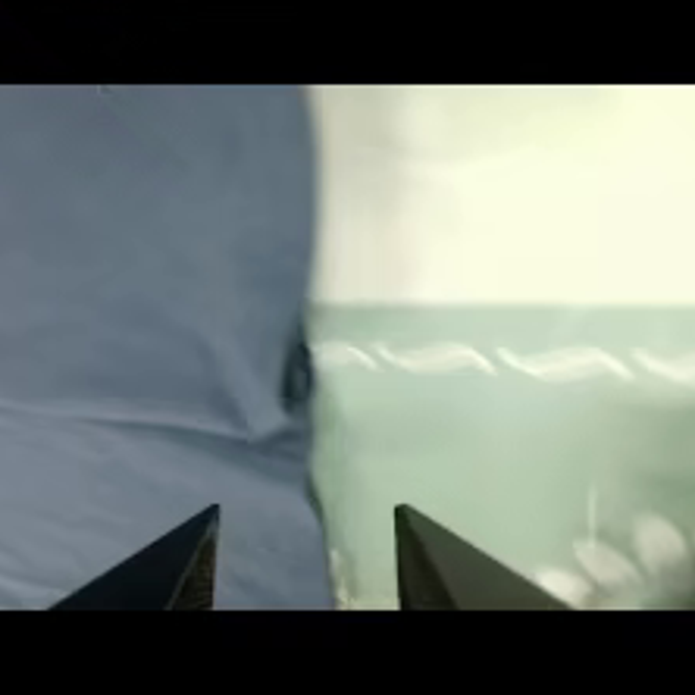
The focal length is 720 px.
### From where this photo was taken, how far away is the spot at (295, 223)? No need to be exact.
Measured from the camera, the spot at (295, 223) is 22 centimetres away.

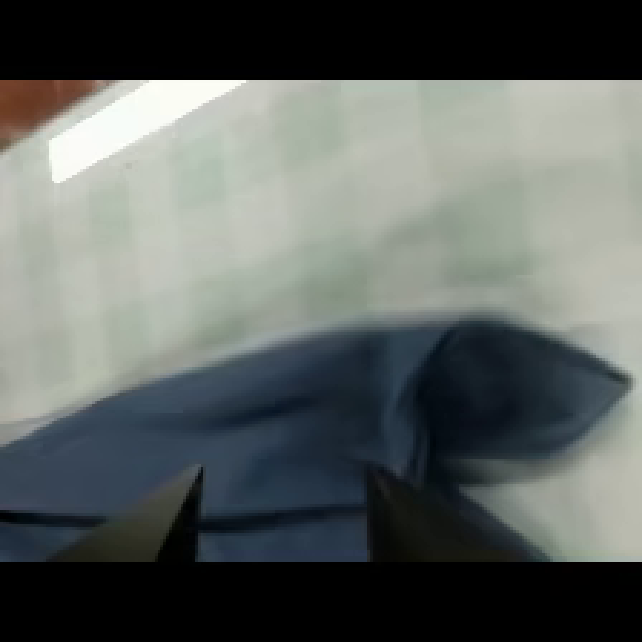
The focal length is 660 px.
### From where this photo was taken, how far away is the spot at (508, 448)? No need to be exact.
Measured from the camera, the spot at (508, 448) is 28 centimetres away.

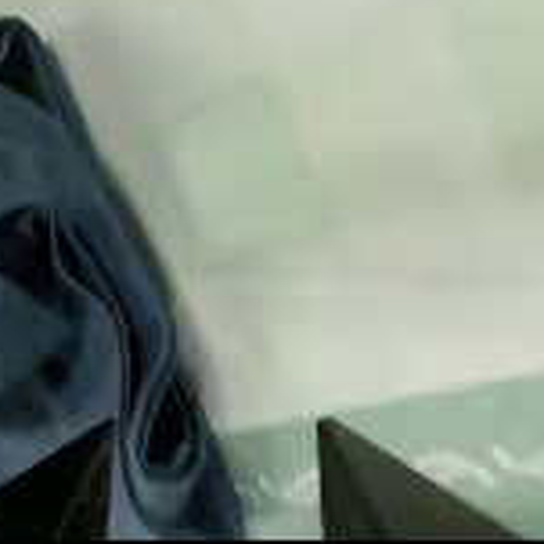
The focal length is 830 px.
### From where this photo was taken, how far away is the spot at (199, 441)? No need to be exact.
Measured from the camera, the spot at (199, 441) is 25 centimetres away.

